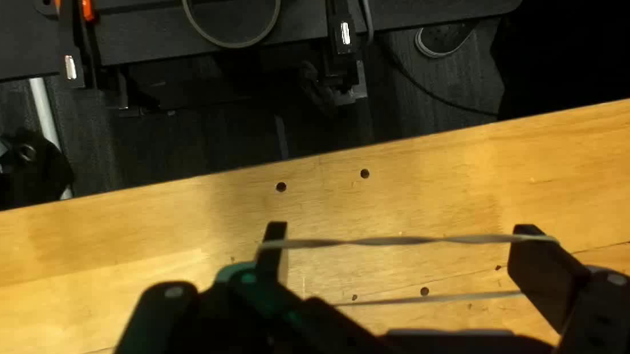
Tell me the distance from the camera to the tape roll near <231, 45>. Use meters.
0.416 meters, roughly.

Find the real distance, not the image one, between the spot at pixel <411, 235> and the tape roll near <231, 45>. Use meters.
Around 0.257 meters.

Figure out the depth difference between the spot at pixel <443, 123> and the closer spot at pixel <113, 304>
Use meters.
By about 0.772 meters.

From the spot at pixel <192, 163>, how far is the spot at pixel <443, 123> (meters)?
Somewhere around 0.693 meters.

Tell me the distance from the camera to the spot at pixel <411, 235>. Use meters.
Approximately 0.403 meters.

